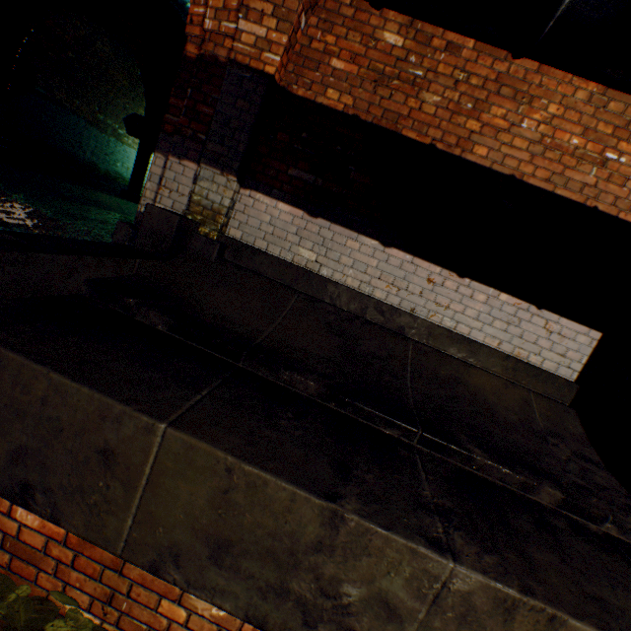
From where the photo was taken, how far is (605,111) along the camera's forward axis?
2.90 meters

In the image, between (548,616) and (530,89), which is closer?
(548,616)

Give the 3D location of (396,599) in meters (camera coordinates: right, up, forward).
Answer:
(0.33, -1.14, 1.26)

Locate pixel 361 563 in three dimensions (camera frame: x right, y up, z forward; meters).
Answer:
(0.18, -0.99, 1.26)

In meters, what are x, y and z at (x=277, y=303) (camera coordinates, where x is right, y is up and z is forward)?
(-0.37, 0.12, 3.07)

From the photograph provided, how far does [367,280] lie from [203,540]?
264 cm

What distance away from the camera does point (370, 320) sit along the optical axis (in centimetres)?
332

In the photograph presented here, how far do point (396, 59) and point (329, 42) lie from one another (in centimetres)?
69

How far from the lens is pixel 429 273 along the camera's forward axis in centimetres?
329

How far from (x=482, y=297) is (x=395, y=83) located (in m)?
2.29

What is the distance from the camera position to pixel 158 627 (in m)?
1.52

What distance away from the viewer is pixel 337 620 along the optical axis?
131 cm

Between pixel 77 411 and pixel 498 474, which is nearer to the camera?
pixel 77 411

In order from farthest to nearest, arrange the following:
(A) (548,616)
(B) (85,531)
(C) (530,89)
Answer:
1. (C) (530,89)
2. (B) (85,531)
3. (A) (548,616)

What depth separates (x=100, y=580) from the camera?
1533 mm

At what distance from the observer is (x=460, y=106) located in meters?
3.05

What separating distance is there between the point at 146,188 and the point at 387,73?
2.86m

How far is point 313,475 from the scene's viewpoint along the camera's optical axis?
137 centimetres

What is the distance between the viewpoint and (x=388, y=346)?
3045 mm

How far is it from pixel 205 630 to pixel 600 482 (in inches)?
110

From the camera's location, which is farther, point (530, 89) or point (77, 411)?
point (530, 89)

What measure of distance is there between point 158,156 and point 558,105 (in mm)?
4090

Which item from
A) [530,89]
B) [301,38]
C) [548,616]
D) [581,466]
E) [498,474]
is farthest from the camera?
[301,38]
